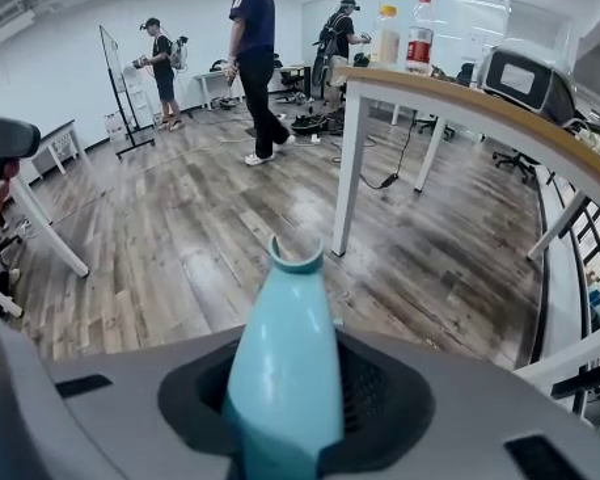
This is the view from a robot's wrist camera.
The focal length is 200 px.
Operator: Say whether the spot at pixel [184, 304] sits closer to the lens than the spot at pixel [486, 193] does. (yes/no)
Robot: yes
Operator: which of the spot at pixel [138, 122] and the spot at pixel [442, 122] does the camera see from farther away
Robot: the spot at pixel [138, 122]
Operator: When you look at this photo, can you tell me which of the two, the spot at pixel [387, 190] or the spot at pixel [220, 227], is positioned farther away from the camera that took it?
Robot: the spot at pixel [387, 190]
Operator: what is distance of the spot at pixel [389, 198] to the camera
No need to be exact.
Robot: ~1.3 metres
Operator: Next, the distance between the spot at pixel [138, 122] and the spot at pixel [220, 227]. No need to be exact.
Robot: ~3.9 metres
